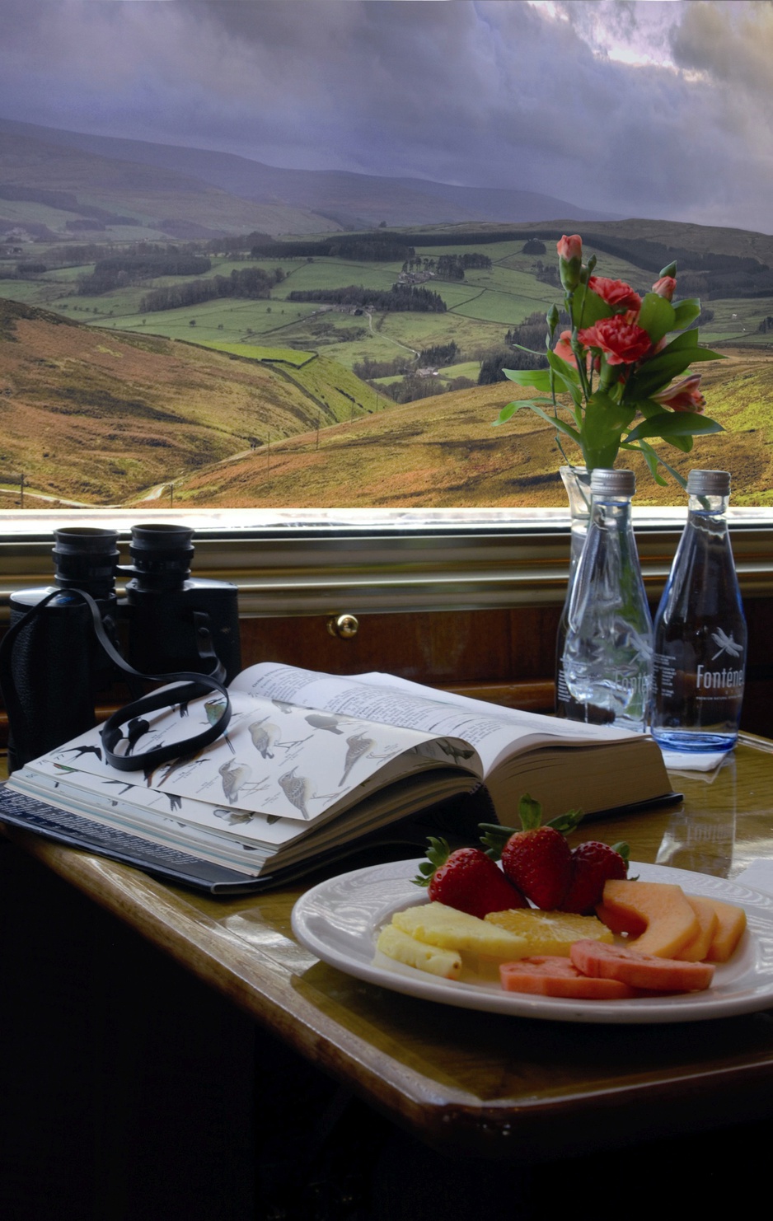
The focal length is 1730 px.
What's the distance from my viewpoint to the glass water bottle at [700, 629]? 124.5 centimeters
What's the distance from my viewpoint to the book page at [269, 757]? 100.7 centimeters
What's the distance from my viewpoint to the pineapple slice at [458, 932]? 78.8 centimeters
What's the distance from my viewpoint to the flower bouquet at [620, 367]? 125.6 centimeters
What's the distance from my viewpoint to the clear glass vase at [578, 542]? 128.0 centimeters
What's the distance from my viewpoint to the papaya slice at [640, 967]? 76.1 centimeters
